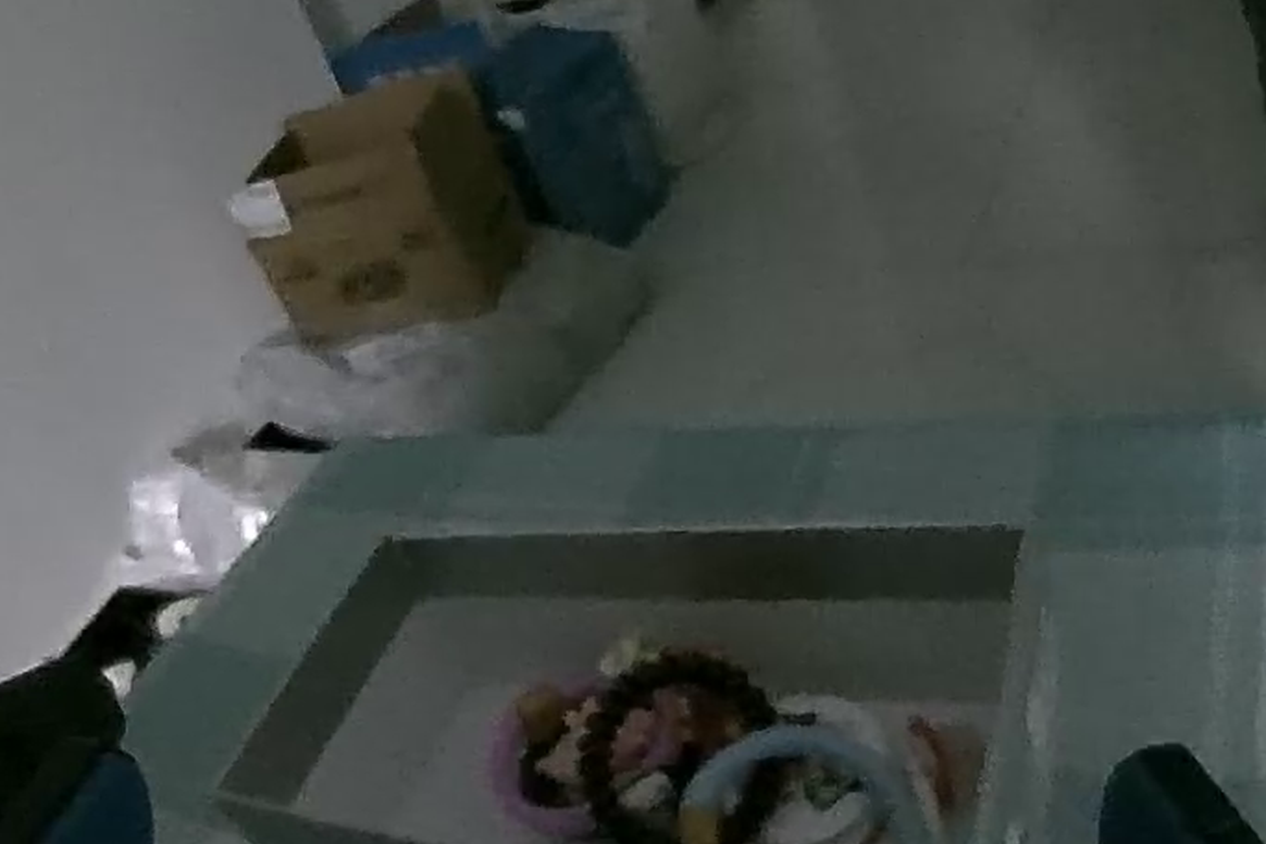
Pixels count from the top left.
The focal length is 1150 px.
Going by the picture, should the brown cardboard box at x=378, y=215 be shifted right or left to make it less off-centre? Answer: Right
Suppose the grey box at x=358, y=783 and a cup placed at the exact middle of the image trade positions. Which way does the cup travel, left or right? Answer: Left
